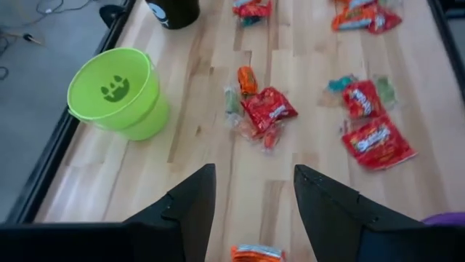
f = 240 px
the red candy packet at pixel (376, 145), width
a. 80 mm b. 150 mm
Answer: a
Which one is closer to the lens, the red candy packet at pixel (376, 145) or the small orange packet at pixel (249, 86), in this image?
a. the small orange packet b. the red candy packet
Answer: b
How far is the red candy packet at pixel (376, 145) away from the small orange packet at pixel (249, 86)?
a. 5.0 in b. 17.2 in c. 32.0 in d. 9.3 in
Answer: d
